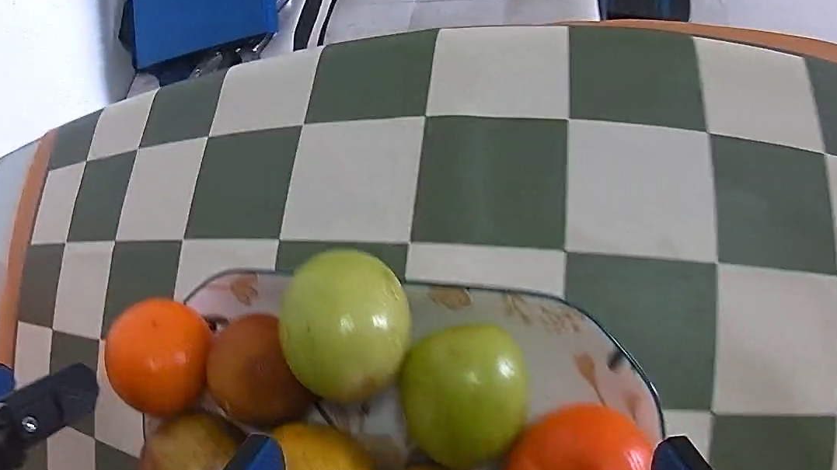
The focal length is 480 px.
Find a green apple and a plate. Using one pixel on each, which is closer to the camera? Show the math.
Green apple: at (462, 377), depth ≈ 17.5 cm
Plate: at (575, 363), depth ≈ 20.5 cm
Compare the depths: 17.5 < 20.5
Answer: green apple
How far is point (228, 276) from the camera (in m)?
0.23
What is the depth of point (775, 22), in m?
0.94
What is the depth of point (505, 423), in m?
0.18
